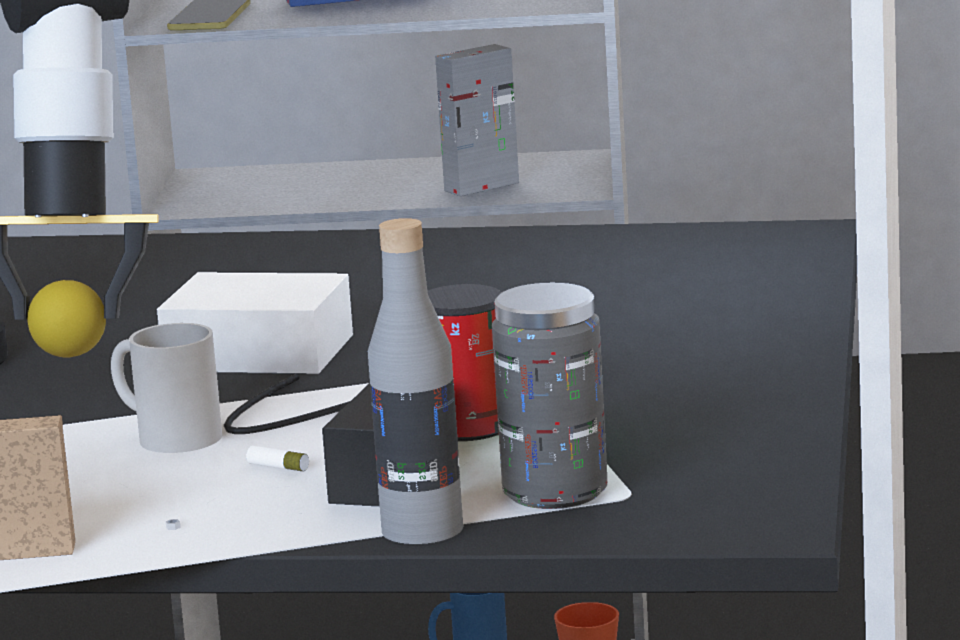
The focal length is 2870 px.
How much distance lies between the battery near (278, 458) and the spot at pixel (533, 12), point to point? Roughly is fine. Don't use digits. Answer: One hundred thirty-five centimetres.
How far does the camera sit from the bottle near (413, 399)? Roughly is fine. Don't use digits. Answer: Two hundred four centimetres.
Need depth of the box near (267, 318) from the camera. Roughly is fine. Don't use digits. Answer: Two hundred forty-five centimetres.
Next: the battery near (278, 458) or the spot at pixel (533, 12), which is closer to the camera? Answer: The battery near (278, 458).
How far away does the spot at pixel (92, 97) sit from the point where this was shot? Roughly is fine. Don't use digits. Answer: Two hundred seven centimetres.
